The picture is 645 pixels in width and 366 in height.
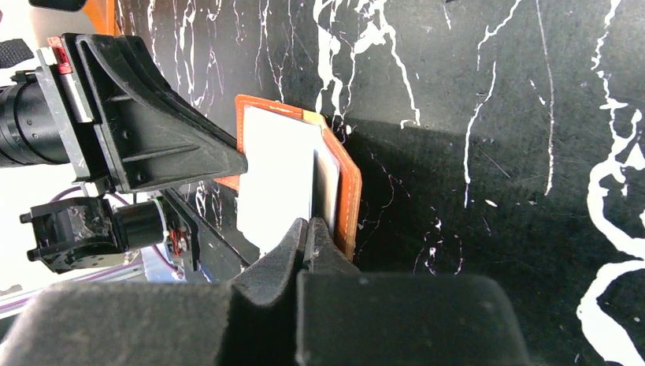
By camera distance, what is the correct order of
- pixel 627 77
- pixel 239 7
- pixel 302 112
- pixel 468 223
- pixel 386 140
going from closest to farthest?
pixel 627 77 → pixel 468 223 → pixel 386 140 → pixel 302 112 → pixel 239 7

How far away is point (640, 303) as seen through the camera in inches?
3.83

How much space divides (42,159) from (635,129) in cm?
31.1

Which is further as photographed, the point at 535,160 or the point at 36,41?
the point at 36,41

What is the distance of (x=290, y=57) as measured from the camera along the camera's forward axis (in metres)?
0.206

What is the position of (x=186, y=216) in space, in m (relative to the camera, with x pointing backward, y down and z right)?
(-0.432, 0.042, -0.172)

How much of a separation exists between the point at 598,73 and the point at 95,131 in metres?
0.251

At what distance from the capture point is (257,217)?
0.760ft

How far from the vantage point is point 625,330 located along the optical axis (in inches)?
3.98

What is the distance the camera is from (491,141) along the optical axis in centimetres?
12.3

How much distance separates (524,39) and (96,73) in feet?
0.735

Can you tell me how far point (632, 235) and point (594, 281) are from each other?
0.061 feet

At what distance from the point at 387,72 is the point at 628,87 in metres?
0.086

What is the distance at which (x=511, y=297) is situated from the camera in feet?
0.415

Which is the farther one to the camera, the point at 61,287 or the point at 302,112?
the point at 302,112

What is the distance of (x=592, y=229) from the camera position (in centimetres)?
10.3

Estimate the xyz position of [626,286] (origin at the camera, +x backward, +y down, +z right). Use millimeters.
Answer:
(-99, 31, 90)

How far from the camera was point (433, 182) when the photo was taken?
0.144 metres

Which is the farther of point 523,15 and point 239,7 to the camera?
point 239,7

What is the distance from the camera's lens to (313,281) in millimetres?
35

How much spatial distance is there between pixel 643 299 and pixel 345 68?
0.144 metres

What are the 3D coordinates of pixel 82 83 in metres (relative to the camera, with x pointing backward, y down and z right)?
(-0.201, -0.059, -0.142)

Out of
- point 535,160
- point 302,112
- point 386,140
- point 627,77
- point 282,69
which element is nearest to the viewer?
point 627,77
